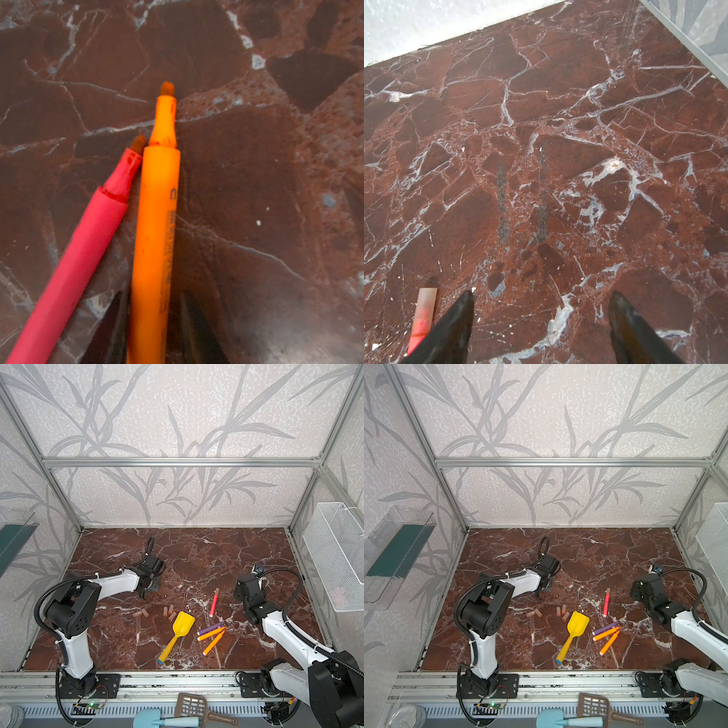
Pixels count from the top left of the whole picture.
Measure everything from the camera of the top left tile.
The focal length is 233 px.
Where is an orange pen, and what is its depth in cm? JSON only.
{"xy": [155, 217], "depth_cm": 8.8}
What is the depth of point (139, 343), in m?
0.087
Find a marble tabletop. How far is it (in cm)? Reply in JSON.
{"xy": [325, 182], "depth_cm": 9.1}
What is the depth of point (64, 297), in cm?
9.5
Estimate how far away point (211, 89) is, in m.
0.100
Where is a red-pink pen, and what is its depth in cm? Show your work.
Pixel: (85, 247)
Opposite edges: (63, 255), (93, 272)
Apparent span = sqrt((93 - 63)**2 + (272 - 255)**2) = 34 px
Physical span ~ 1.4 cm
Depth = focal length * physical span / apparent span = 233 * 1.4 / 34 = 9.6 cm
